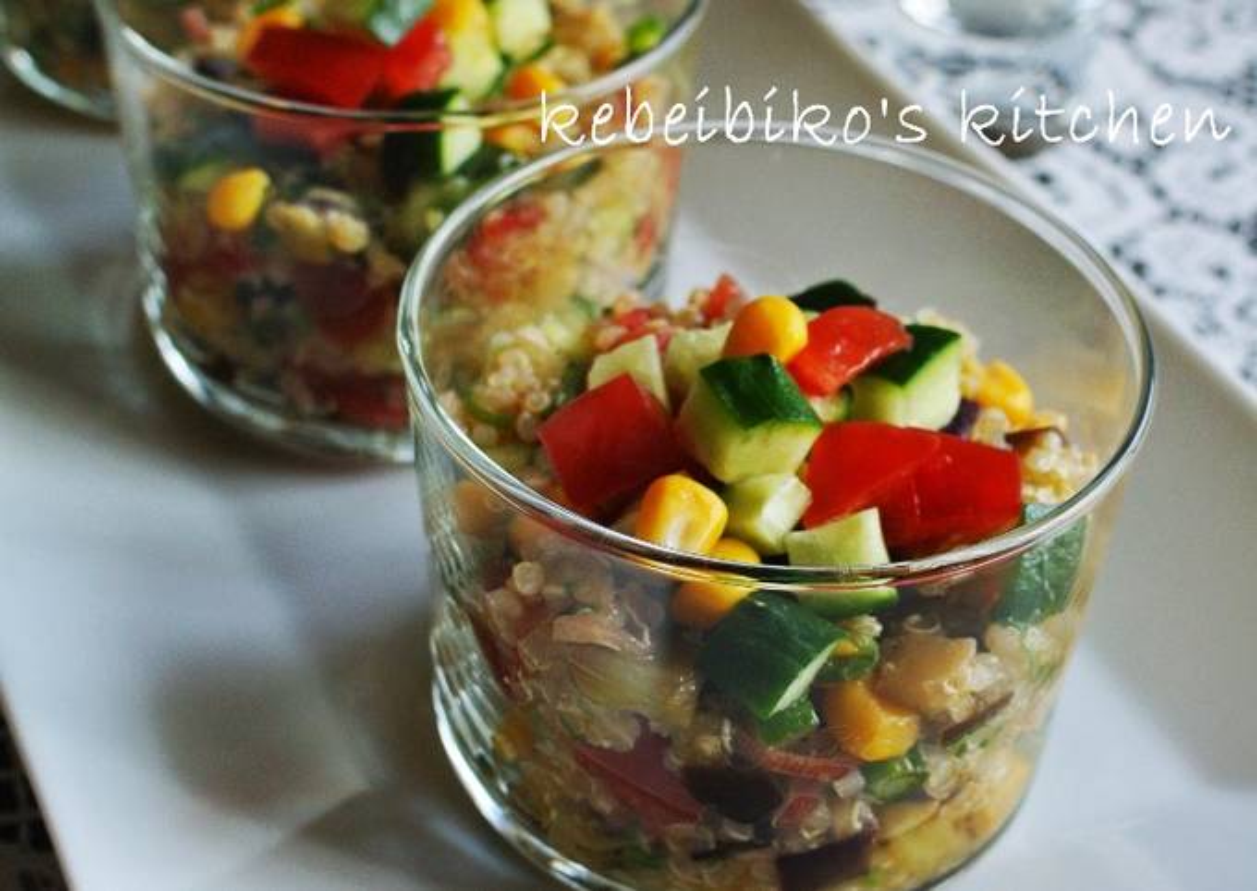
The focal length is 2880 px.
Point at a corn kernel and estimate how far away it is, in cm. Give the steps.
Pixel: (867, 723)
Endpoints: (825, 697), (912, 745)
Size in the image = √((912 − 825)² + (745 − 697)²) = 99 px
Real size ≈ 1.0 cm
Depth = focal length × real size ÷ size in the image = 2880 × 1.0 ÷ 99 = 29.1 cm
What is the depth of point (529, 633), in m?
0.310
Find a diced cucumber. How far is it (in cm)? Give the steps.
Pixel: (747, 418)
Endpoints: (683, 407), (819, 433)
Size in the image = √((819 − 683)² + (433 − 407)²) = 138 px
Real size ≈ 1.5 cm
Depth = focal length × real size ÷ size in the image = 2880 × 1.5 ÷ 138 = 31.3 cm
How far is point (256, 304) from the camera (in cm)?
38.4
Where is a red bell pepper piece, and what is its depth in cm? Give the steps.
Pixel: (610, 444)
Endpoints: (555, 472), (666, 413)
Size in the image = √((666 − 555)² + (472 − 413)²) = 126 px
Real size ≈ 1.4 cm
Depth = focal length × real size ÷ size in the image = 2880 × 1.4 ÷ 126 = 32.0 cm
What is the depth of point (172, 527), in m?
0.378
